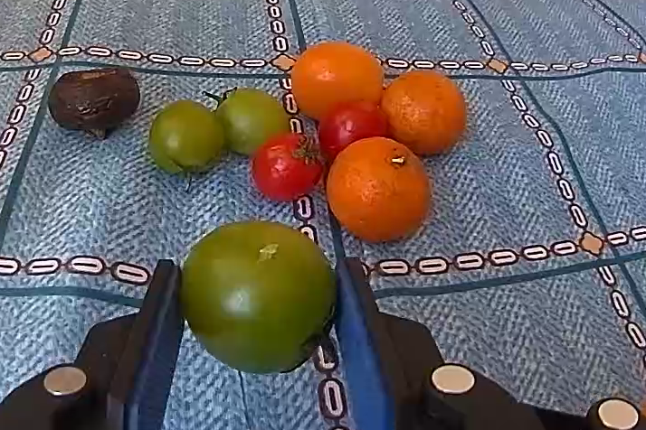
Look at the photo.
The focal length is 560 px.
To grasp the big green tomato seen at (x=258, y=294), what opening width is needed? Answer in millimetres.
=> 32
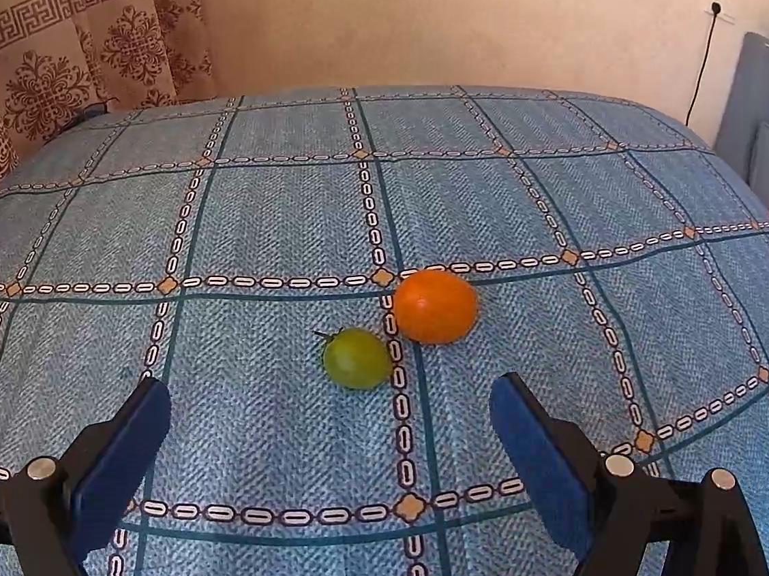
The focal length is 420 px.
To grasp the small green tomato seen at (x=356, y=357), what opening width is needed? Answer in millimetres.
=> 32
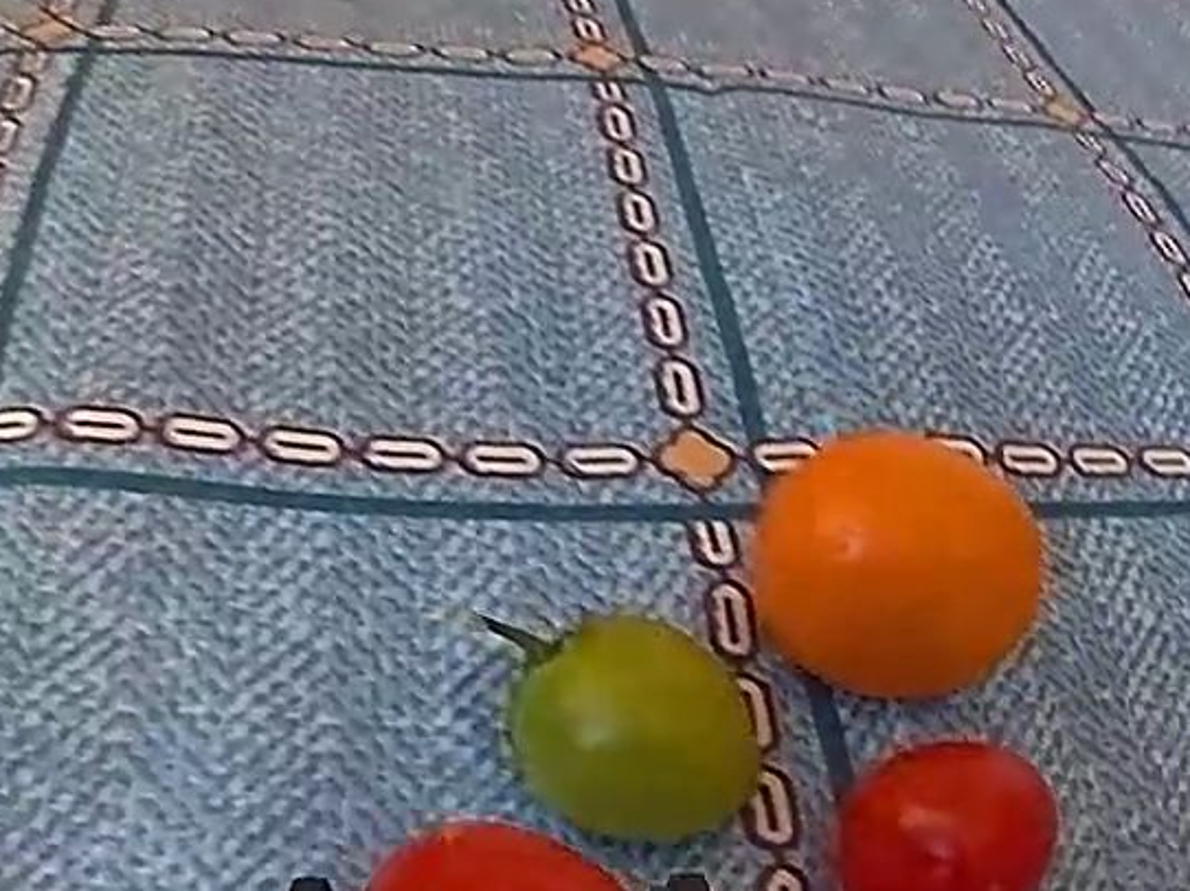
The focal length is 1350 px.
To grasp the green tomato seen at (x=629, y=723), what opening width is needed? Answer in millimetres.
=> 31
